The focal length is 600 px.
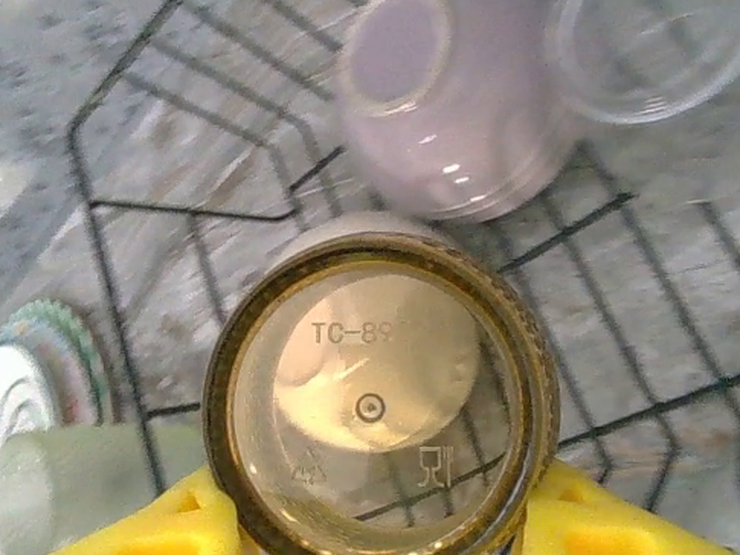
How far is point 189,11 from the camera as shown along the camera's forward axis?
0.47m

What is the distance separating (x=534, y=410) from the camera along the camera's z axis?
80mm

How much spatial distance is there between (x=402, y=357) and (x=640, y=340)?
19.7cm

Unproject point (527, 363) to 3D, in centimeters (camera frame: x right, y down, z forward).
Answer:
(2.1, 1.2, 8.1)

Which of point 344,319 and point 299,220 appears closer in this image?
point 344,319

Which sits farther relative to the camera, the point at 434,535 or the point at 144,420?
the point at 144,420

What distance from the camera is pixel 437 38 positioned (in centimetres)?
21.6

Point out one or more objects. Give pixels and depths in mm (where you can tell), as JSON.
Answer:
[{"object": "clear cup", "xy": [661, 9]}, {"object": "lilac bowl", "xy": [450, 87], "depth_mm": 216}]

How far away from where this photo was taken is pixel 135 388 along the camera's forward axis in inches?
10.54

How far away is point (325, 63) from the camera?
371 millimetres

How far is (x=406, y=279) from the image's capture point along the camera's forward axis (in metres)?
0.09

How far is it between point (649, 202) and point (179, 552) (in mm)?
238

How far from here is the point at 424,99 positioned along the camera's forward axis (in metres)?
0.22

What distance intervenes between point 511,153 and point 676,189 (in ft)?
0.25

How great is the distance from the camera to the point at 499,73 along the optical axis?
0.21 metres

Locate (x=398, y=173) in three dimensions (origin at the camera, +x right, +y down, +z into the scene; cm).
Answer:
(1.2, -4.2, 24.1)

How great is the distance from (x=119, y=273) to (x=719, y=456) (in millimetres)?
442

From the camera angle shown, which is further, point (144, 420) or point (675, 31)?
point (144, 420)
